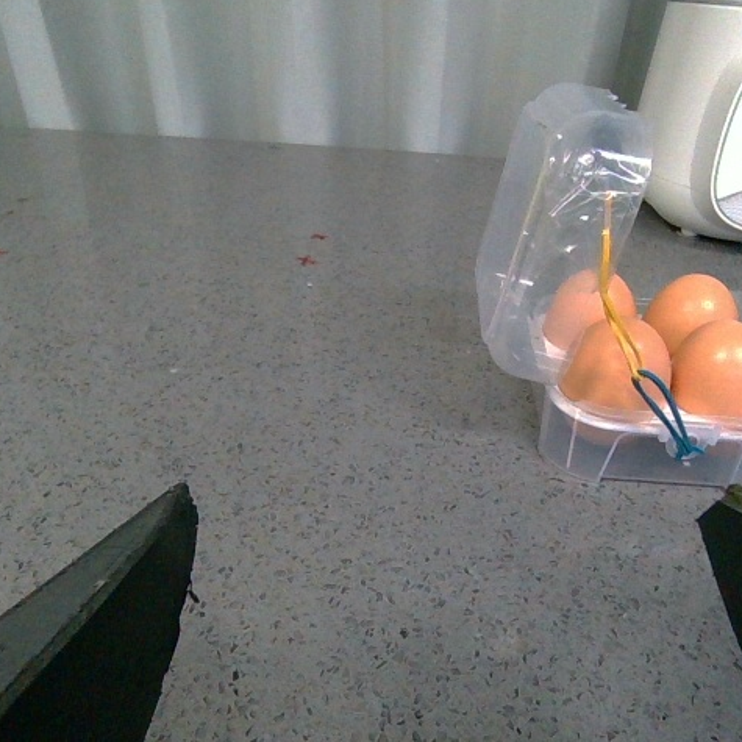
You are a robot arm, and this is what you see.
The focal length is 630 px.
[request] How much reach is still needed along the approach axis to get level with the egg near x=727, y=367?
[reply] 5.2 inches from the fingertips.
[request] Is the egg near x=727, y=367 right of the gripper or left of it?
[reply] My answer: right.
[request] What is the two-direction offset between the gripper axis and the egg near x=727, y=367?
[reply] Go 4.7 inches to the right and 1.9 inches down.
